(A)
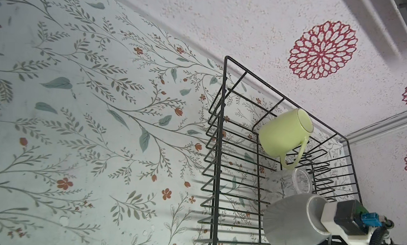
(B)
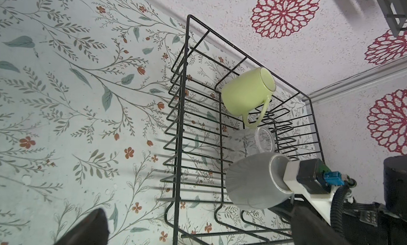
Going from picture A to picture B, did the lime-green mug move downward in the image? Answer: no
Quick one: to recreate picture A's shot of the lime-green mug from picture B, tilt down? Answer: no
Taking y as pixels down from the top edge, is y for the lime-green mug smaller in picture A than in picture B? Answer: no
